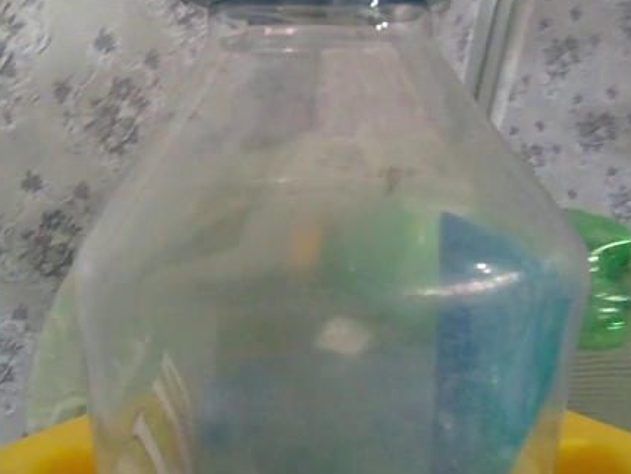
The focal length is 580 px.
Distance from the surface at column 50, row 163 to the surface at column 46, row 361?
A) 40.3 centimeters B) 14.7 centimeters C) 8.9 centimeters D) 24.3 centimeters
B) 14.7 centimeters

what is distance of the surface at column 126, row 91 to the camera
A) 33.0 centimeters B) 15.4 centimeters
A) 33.0 centimeters

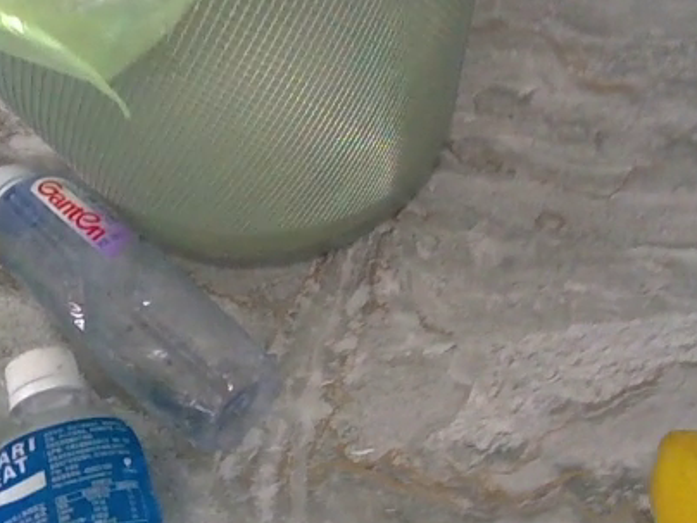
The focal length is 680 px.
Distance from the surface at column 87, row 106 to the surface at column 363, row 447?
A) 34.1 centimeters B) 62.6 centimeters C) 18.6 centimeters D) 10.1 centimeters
C) 18.6 centimeters

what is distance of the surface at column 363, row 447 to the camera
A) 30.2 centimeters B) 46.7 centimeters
A) 30.2 centimeters

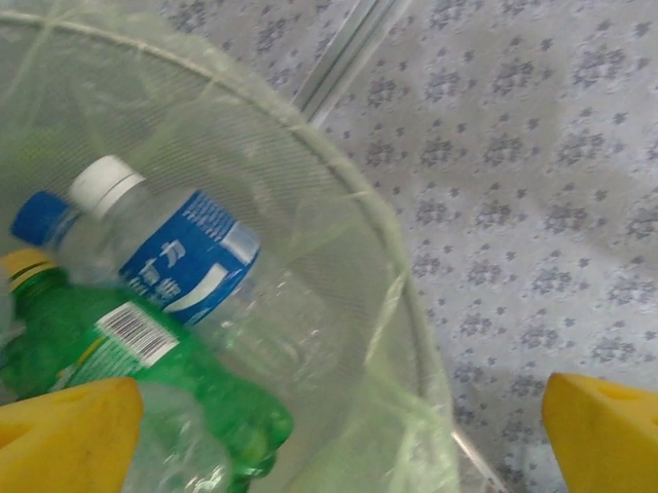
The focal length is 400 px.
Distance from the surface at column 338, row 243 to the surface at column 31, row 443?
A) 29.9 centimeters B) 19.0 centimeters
B) 19.0 centimeters

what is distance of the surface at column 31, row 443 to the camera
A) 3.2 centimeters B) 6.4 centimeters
B) 6.4 centimeters

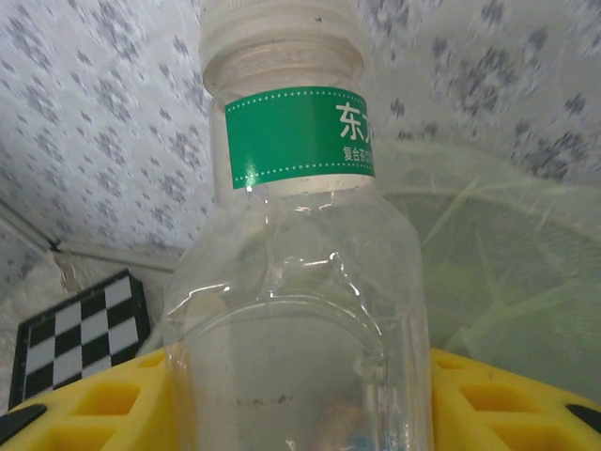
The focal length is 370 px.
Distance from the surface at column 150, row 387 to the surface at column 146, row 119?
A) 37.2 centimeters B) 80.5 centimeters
A) 37.2 centimeters

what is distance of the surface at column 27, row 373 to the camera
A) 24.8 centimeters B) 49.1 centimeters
B) 49.1 centimeters

